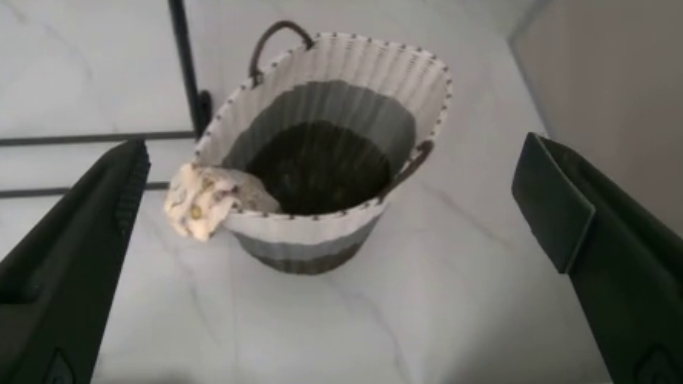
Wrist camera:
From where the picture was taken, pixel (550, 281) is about 1.33 meters away.
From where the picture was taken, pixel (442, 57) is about 1.56 meters away.
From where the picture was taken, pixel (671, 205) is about 1.21 meters away.
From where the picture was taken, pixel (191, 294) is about 1.15 meters away.
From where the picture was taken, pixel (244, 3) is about 1.50 meters away.
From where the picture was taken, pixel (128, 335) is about 1.09 meters away.
